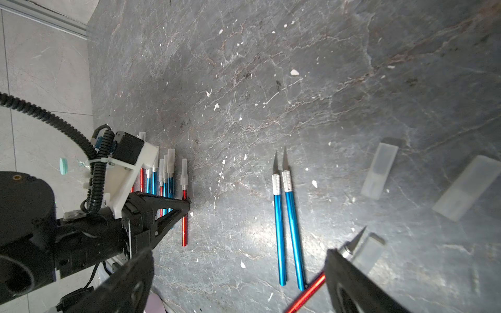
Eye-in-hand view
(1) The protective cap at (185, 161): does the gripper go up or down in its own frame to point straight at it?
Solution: It's down in the gripper's frame.
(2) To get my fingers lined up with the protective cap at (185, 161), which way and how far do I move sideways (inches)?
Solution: Close to 3.8 in left.
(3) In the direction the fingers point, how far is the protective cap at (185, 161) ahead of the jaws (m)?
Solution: That'd be 0.197 m.
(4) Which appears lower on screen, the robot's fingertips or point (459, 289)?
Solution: In the picture, point (459, 289) appears lower than the robot's fingertips.
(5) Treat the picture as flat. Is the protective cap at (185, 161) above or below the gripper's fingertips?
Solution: The protective cap at (185, 161) appears above the gripper's fingertips in the picture.
